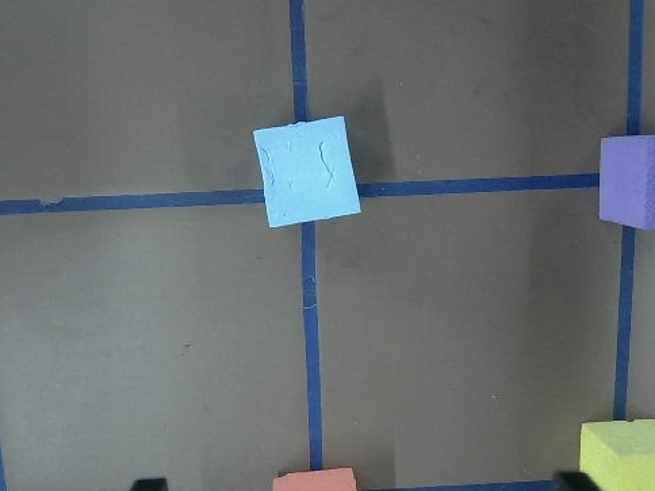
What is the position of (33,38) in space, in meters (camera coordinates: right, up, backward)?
(-0.201, 0.141, -0.424)

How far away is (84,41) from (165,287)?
17.9 centimetres

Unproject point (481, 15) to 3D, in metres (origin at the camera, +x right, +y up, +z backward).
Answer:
(0.106, 0.158, -0.436)

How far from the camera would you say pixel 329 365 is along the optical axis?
1.538ft

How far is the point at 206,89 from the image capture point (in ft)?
1.427

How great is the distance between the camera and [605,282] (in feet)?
1.539

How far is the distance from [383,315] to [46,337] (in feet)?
0.817

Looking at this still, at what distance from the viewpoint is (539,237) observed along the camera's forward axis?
0.461 metres

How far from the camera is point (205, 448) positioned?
0.474 m

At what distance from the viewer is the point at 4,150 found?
17.10 inches

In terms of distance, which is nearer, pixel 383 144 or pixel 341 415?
pixel 383 144

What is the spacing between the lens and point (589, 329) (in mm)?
474

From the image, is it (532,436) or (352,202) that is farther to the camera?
(532,436)

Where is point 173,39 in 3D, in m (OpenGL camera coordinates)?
(-0.105, 0.141, -0.429)

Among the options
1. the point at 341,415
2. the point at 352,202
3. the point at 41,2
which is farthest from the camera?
the point at 341,415

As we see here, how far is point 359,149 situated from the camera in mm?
446

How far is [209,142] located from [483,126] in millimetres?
195

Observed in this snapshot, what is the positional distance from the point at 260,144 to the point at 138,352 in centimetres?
18.8

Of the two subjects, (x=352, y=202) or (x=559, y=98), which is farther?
(x=559, y=98)

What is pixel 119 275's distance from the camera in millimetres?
451

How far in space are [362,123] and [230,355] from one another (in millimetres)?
195

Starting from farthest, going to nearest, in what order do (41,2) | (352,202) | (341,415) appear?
(341,415) > (41,2) > (352,202)

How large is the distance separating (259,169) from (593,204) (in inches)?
9.60
